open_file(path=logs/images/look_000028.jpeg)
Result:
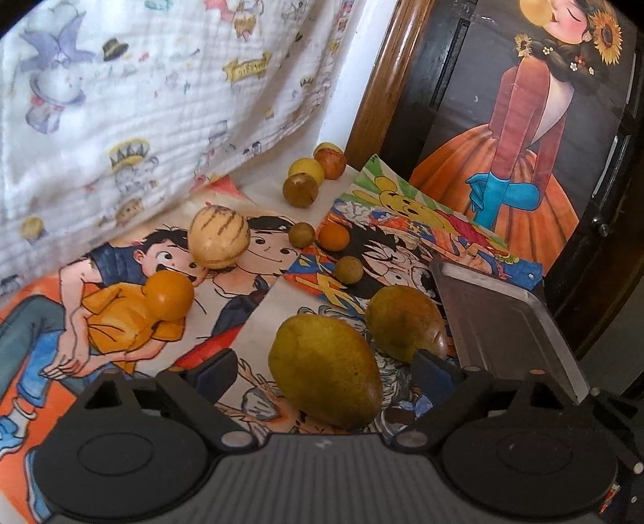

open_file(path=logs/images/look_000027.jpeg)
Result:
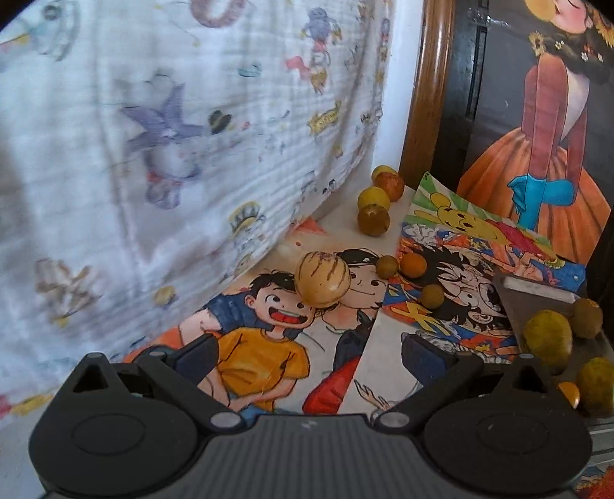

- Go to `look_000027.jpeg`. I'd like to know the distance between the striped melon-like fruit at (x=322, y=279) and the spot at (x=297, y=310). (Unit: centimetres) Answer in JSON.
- {"answer_cm": 4.1}
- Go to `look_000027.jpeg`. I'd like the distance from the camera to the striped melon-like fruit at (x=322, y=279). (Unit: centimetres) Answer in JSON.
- {"answer_cm": 24.5}
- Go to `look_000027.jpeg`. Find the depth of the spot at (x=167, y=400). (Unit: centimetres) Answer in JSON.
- {"answer_cm": 6.7}
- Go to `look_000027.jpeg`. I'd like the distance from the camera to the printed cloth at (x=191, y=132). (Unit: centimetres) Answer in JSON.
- {"answer_cm": 13.9}
